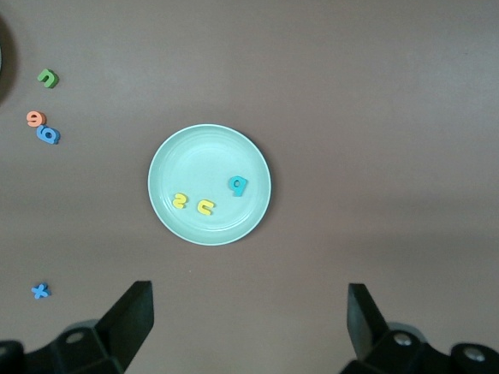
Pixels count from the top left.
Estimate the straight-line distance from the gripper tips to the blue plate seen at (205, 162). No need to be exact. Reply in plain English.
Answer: From the end effector fingertips to the blue plate seen at (205, 162) it is 402 mm.
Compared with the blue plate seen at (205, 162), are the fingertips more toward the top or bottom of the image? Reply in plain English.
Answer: The fingertips are nearer the bottom of the image than the blue plate seen at (205, 162).
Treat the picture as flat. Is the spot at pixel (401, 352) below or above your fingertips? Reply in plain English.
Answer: The spot at pixel (401, 352) appears below the fingertips in the picture.
